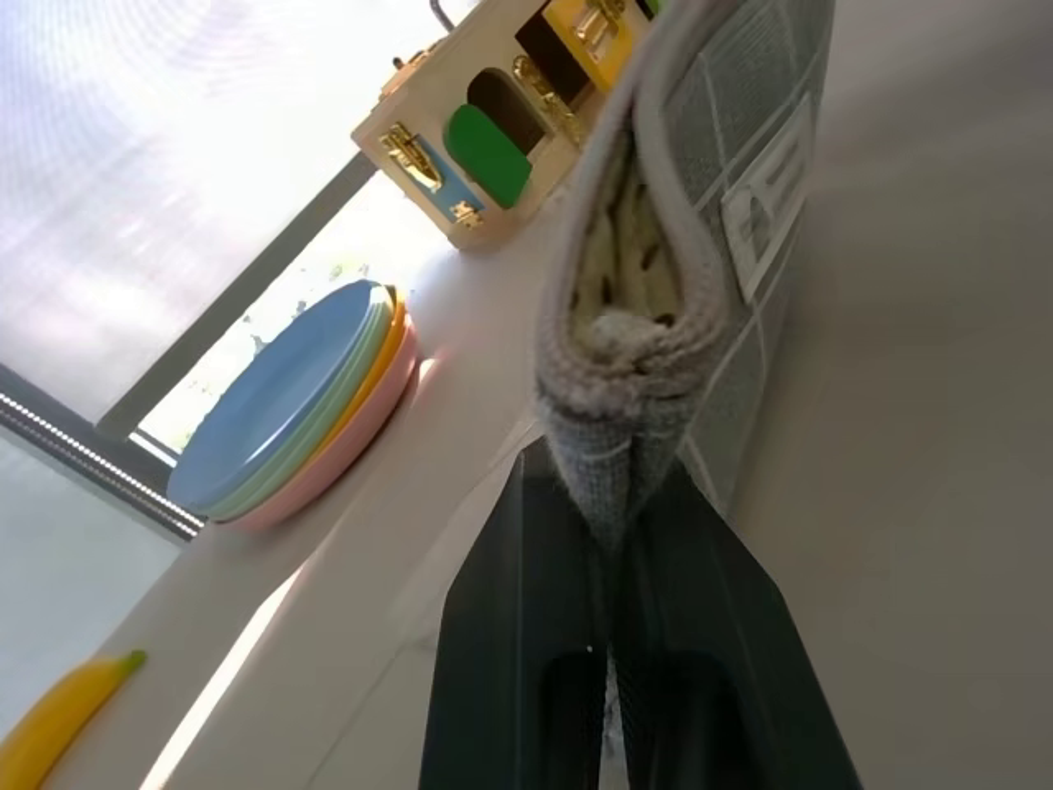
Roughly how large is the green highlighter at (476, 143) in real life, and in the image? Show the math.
True size ≈ 6.9 cm
Endpoints: (451, 118), (522, 189)
Apparent size = √((522 - 451)² + (189 - 118)²) = 100 px
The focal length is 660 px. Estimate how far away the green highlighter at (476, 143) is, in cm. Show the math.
Distance from the camera = focal length · true size / apparent size = 660 · 6.9 / 100 = 45.5 cm
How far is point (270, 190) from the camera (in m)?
0.759
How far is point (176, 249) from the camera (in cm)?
73.0
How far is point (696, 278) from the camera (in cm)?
6.7
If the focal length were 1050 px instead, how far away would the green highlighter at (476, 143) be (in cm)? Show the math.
Distance from the camera = focal length · true size / apparent size = 1050 · 6.9 / 100 = 72.5 cm
